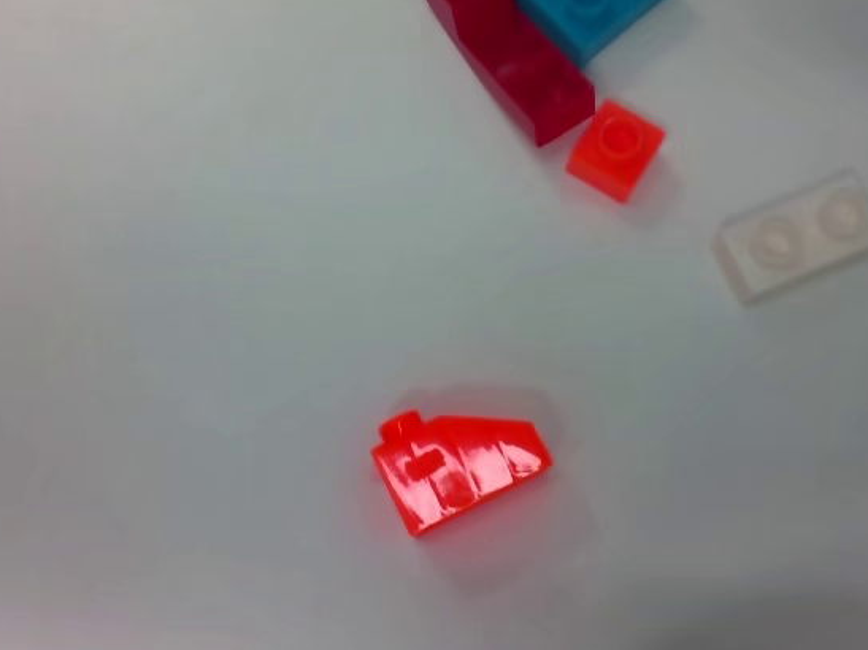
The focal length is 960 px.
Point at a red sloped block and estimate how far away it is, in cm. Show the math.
Location: (457, 470)
Opposite edges: (387, 486), (517, 420)
Span in pixels = √((517 − 387)² + (486 − 420)²) = 146 px
Physical span ≈ 3.0 cm
Depth = focal length × physical span ÷ span in pixels = 960 × 3.0 ÷ 146 = 19.7 cm
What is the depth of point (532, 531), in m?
0.20
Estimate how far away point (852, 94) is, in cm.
21.9
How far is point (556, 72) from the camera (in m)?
0.21
